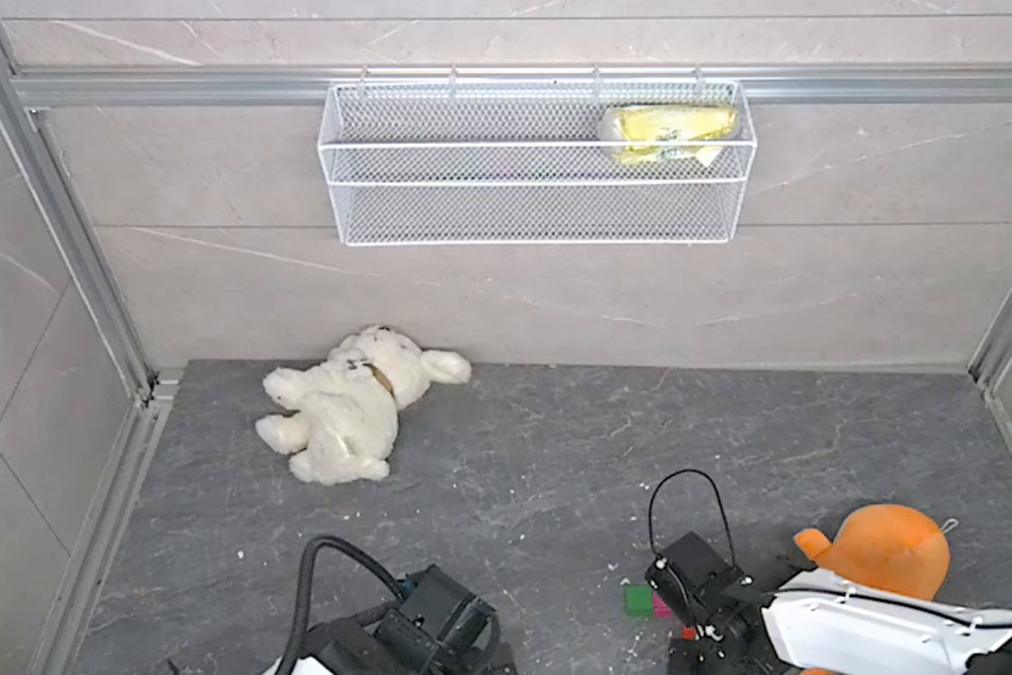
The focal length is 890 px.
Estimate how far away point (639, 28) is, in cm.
91.0
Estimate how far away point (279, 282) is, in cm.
115.7
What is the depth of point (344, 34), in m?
0.908
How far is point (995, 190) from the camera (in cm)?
105.6
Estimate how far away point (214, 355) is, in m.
1.252
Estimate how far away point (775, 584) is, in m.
0.680
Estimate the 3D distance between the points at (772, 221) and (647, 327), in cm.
21.8
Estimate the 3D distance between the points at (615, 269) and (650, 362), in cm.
16.6
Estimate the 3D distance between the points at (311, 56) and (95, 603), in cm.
65.2
